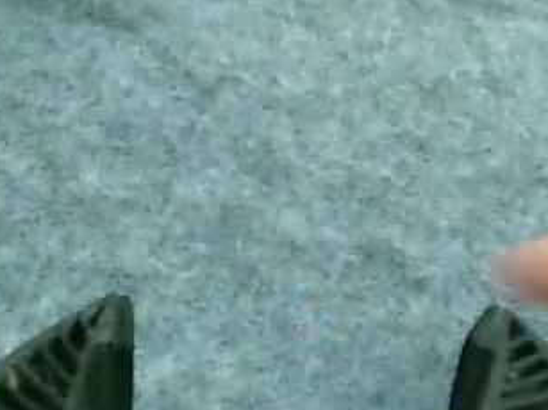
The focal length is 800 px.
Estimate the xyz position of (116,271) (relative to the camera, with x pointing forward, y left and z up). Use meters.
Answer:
(0.151, 0.030, -0.013)

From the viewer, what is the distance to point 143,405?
0.147 m

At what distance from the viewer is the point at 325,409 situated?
0.516 ft

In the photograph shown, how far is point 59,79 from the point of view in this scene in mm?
158

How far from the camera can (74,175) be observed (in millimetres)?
153

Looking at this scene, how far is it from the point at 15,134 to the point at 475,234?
0.098 meters

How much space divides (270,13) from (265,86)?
0.018 m

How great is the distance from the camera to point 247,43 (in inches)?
6.78

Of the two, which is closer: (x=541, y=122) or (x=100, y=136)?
(x=100, y=136)

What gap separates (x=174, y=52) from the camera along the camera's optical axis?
0.546 ft

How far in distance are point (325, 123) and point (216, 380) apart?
0.059 metres

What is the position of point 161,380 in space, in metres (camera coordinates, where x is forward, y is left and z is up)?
(0.149, 0.021, -0.032)

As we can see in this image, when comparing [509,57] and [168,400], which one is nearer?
[168,400]

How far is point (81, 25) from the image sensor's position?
0.162 meters

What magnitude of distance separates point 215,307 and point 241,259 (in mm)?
11

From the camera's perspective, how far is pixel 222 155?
0.164 meters

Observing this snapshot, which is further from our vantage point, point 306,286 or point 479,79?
point 479,79

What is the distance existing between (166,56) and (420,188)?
0.200 ft

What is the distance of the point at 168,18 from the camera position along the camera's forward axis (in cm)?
16.8

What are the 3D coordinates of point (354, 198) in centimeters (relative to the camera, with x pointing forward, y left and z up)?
(17.0, -1.7, 0.1)
